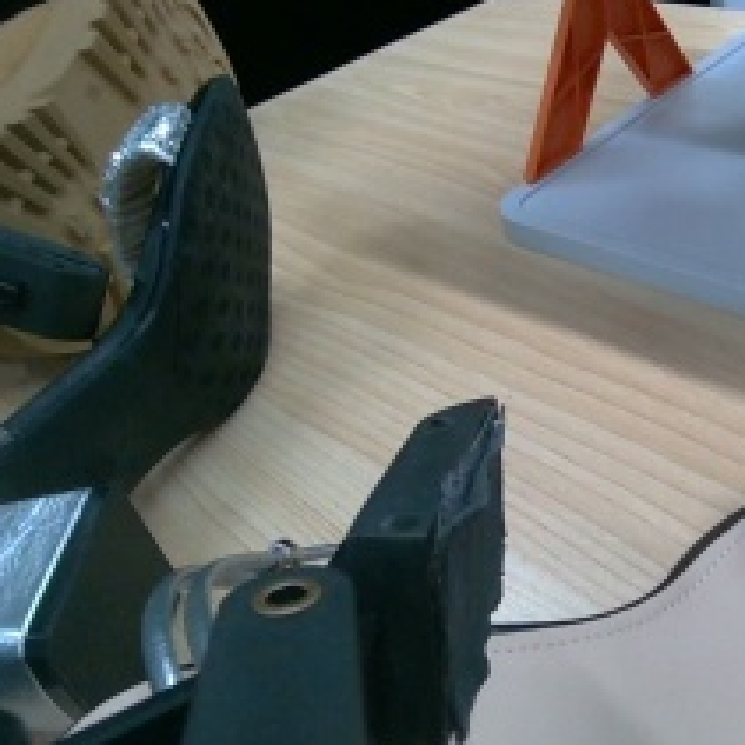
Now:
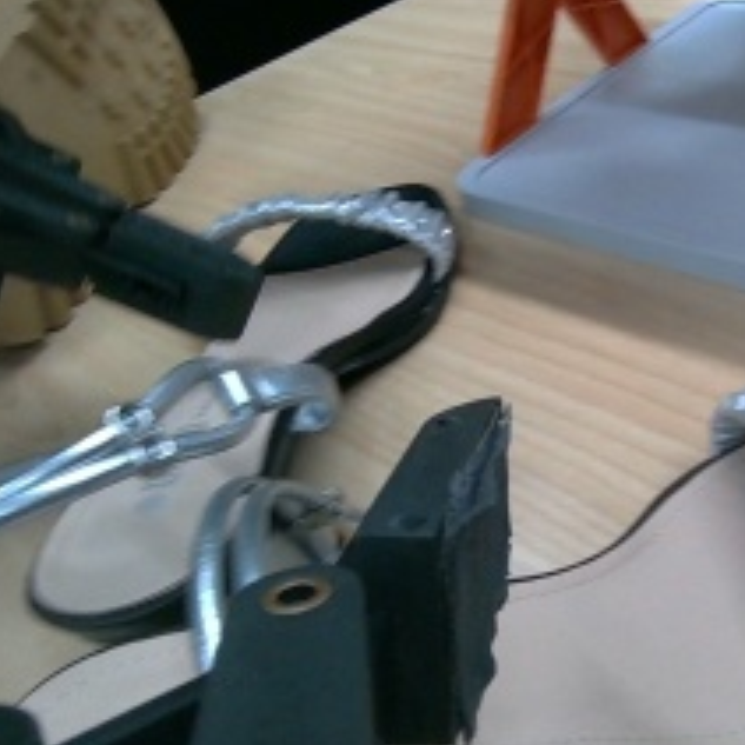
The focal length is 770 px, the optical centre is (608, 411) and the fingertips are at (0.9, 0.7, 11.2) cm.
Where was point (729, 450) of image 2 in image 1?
out of view
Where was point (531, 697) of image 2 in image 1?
out of view
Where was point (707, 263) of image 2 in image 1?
out of view
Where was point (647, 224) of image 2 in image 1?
[690, 259]
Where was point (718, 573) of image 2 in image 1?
out of view
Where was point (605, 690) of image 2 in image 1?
[642, 741]
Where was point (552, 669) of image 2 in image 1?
[590, 717]
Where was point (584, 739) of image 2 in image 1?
out of view
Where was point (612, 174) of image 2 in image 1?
[655, 207]
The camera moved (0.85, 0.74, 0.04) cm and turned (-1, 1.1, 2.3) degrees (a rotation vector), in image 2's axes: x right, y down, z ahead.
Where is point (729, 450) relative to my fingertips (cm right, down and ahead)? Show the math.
In image 1: out of view, so can't triangulate
Depth ≈ 21.6 cm
Right of the camera = (x - centre x) × depth / focal length = (729 - 608) × 21.6 / 770 = 3.4 cm
Down from the camera = (y - centre y) × depth / focal length = (450 - 411) × 21.6 / 770 = 1.1 cm
Offset = (right, down, depth) - fingertips = (3.4, 1.1, 21.6) - (0.9, 0.7, 11.2) = (2.5, 0.4, 10.4) cm
Between the fingers? no
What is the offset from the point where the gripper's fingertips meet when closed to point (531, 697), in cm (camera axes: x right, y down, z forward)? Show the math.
In image 1: out of view, so can't triangulate
Depth ≈ 17.5 cm
Right of the camera = (x - centre x) × depth / focal length = (531 - 608) × 17.5 / 770 = -1.8 cm
Down from the camera = (y - centre y) × depth / focal length = (697 - 411) × 17.5 / 770 = 6.5 cm
Offset = (right, down, depth) - fingertips = (-1.8, 6.5, 17.5) - (0.9, 0.7, 11.2) = (-2.7, 5.8, 6.3) cm
Between the fingers? no
